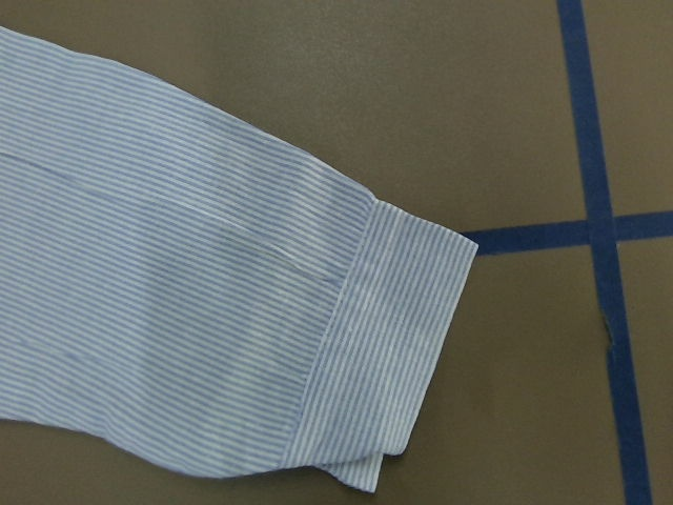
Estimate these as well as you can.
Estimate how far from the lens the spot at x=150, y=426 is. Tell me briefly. Maybe 185 millimeters.
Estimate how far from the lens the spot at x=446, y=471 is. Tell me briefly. Maybe 184 millimeters.
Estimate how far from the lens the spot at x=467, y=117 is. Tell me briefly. Maybe 196 millimeters.
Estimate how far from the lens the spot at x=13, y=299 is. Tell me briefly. Maybe 195 millimeters.
